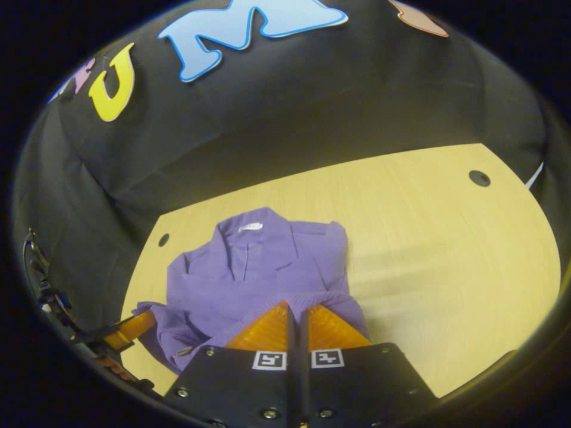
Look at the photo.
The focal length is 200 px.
Q1. If I'm looking through this camera, how far away is the surface at x=250, y=194? In millimeters, please. Use a full sentence.
A1. The depth at the surface at x=250, y=194 is 515 millimetres.

Q2. how far is it the surface at x=161, y=154 to the surface at x=384, y=85
In millimeters, please. Use a full sentence.
A2. The surface at x=384, y=85 lies at a distance from the surface at x=161, y=154 of about 622 millimetres.

Q3. Kindly provide the distance between the surface at x=170, y=200 and the surface at x=440, y=189. In millimeters, please. Use a full sentence.
A3. Measured in 3D, the distance from the surface at x=170, y=200 to the surface at x=440, y=189 is 809 millimetres.

Q4. How far does the surface at x=375, y=156 lie from the point of view of this shot? In millimeters, please. Use a full sentence.
A4. From the viewpoint of this photo, the surface at x=375, y=156 is 427 millimetres away.

Q5. Depth reading at the surface at x=440, y=189? In millimeters, please. Use a full sentence.
A5. The distance between the lens and the surface at x=440, y=189 is 280 millimetres.

Q6. Which object lies further away from the lens, the surface at x=170, y=200 or the surface at x=161, y=154? Use a full sentence.
A6. Of the surface at x=170, y=200 and the surface at x=161, y=154, the more distant from the viewpoint is the surface at x=170, y=200.

